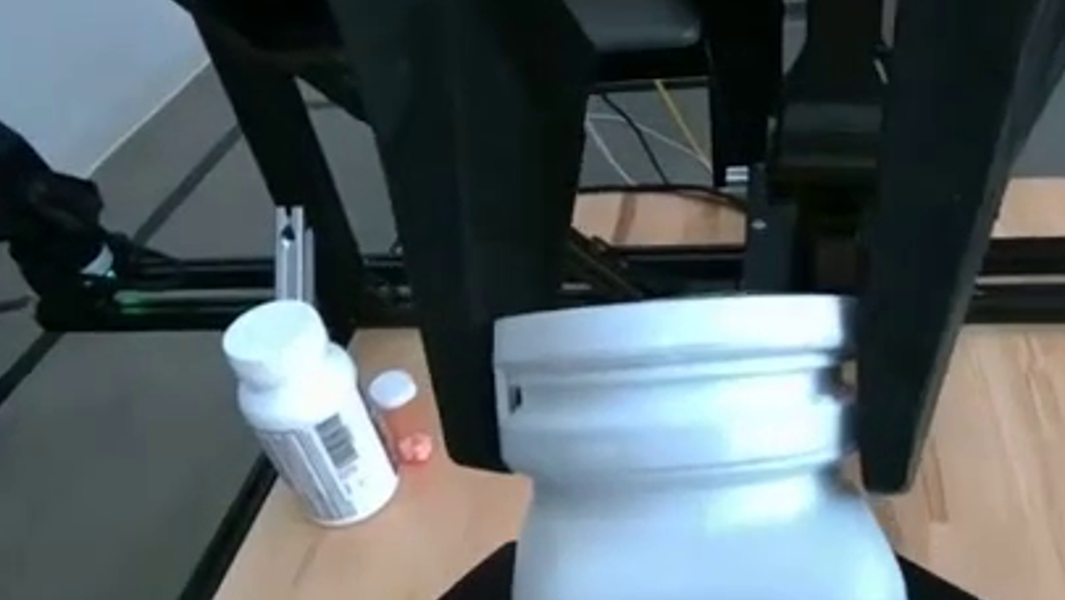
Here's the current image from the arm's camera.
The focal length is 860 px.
If a robot told to pick up whichever of the white multivitamin bottle located at (708,598) or the white cap located at (274,338) is on the left grabbed the wrong one, which did it grab?
Answer: the white multivitamin bottle
Which of the two gets the larger horizontal pixel coordinate, the white multivitamin bottle located at (708,598) or the white cap located at (274,338)?
Answer: the white multivitamin bottle
With y measured upward from the image's bottom edge, is the y of the white cap located at (274,338) greater than the y of the white multivitamin bottle located at (708,598)?
Answer: yes
